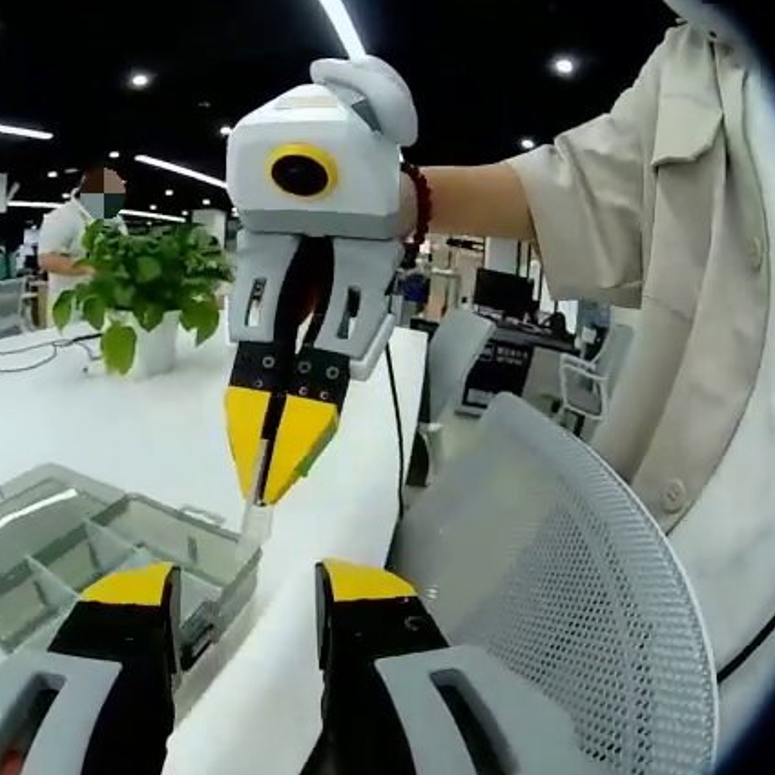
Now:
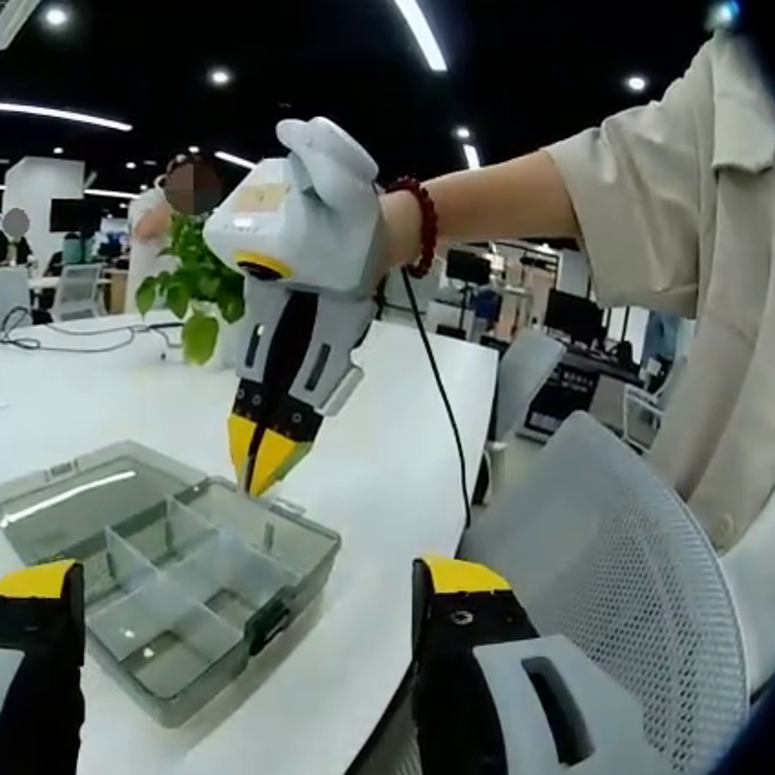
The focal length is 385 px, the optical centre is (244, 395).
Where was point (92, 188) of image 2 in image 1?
[14, 200]
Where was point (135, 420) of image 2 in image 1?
[59, 439]
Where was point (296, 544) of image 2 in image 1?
[218, 556]
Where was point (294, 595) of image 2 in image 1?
[216, 609]
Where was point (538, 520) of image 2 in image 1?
[470, 507]
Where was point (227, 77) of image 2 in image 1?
[146, 79]
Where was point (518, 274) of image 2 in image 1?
[445, 256]
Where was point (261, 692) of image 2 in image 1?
[201, 706]
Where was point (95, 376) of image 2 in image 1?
[19, 397]
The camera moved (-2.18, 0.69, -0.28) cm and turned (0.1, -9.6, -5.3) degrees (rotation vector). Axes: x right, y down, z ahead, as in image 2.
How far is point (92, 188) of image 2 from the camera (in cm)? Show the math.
In image 1: (14, 200)
Lens distortion: too large to triangulate
Depth ≈ 514.8 cm
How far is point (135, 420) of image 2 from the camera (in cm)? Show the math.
In image 1: (59, 439)
Lens distortion: too large to triangulate
Depth ≈ 49.2 cm
